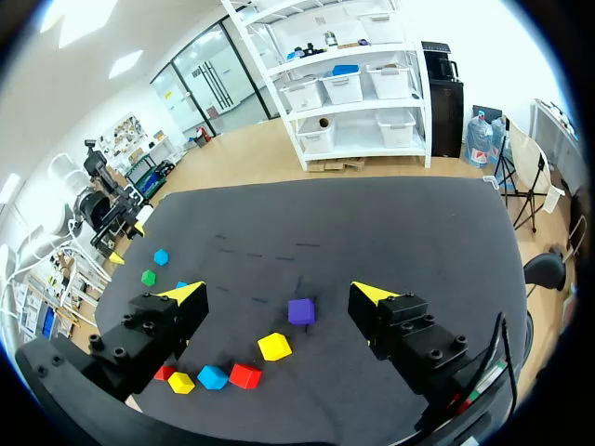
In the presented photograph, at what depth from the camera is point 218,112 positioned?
11.495 ft

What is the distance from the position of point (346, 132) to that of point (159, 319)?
1.956 metres

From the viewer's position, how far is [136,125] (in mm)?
3013

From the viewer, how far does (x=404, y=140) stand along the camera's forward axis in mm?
1224

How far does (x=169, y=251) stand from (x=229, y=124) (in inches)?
150.66

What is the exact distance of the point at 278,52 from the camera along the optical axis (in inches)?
60.92

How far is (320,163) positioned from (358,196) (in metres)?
1.450

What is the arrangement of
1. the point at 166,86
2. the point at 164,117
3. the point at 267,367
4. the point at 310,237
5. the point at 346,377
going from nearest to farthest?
the point at 346,377 < the point at 267,367 < the point at 310,237 < the point at 166,86 < the point at 164,117

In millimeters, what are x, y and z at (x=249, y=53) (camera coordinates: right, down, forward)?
(-593, -2726, 2392)

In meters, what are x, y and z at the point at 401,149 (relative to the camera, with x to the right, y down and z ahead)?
(0.903, -0.528, 1.276)

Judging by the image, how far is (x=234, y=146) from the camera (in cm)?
322.5

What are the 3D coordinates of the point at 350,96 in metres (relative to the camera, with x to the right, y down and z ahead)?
(0.459, -0.845, 1.132)

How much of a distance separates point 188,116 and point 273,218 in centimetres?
448.9

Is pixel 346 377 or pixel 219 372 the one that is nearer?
pixel 346 377

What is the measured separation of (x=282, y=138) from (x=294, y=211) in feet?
7.936

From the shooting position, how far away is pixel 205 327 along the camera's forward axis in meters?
0.296

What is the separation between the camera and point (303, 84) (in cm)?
117.8

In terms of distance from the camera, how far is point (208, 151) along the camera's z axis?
12.202ft

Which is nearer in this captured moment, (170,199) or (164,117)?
(170,199)

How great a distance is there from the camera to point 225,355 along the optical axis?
0.247m

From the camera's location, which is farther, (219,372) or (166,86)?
(166,86)

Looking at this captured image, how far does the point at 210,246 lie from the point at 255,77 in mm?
3416

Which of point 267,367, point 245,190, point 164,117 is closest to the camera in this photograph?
point 267,367
